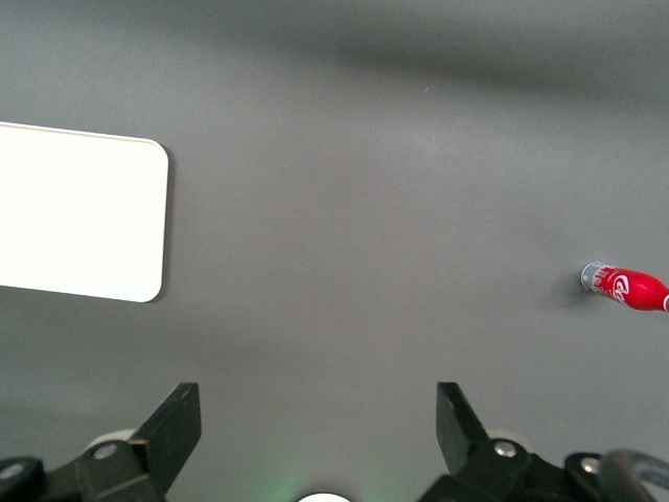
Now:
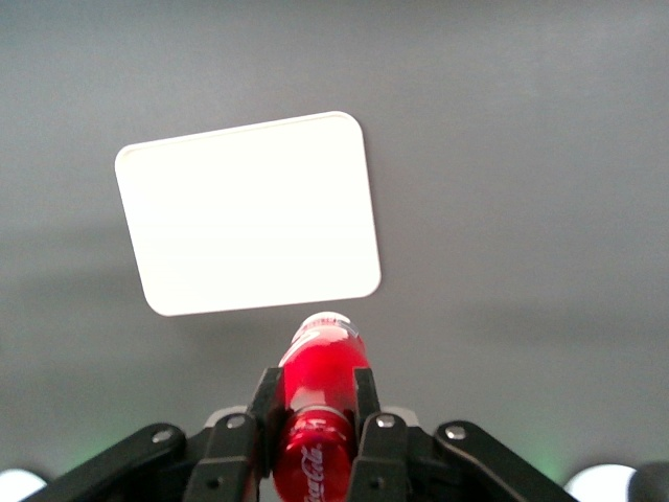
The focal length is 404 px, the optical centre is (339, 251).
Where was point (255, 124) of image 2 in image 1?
[77, 131]
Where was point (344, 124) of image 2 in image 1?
[154, 153]
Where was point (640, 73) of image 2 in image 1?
[393, 176]
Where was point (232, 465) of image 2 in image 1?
on the gripper
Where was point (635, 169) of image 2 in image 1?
[379, 250]
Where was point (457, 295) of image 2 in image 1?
[223, 320]
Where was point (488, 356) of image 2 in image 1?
[240, 378]
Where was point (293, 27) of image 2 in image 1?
[128, 59]
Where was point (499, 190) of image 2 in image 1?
[272, 240]
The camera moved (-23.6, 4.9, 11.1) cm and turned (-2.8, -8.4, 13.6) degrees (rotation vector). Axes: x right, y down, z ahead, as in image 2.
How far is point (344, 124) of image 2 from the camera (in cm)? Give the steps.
Same point in image 1: (154, 153)
Lens distortion: small
Corrected for the turn = (154, 153) rotated by (2.8, 8.4, -13.6) degrees = (201, 176)
Parallax in x = 201 - 344 = -143 px
Pixels from centre = 201 - 339 = -138 px
Depth = (focal length · move right - pixels from centre · move ahead) / parallax = (404 · (-23.6) - (-138) · 11.1) / (-143) = (-9534.4 - (-1531.8)) / (-143) = -8002.6 / (-143) = 56.0 cm
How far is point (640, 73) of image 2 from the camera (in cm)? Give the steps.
Same point in image 1: (393, 176)
Lens distortion: small
Corrected for the turn = (393, 176) rotated by (2.8, 8.4, -13.6) degrees = (433, 135)
Parallax in x = 433 - 640 = -207 px
Pixels from centre = 433 - 339 = 94 px
Depth = (focal length · move right - pixels from centre · move ahead) / parallax = (404 · (-23.6) - 94 · 11.1) / (-207) = (-9534.4 - 1043.4) / (-207) = -10577.8 / (-207) = 51.1 cm
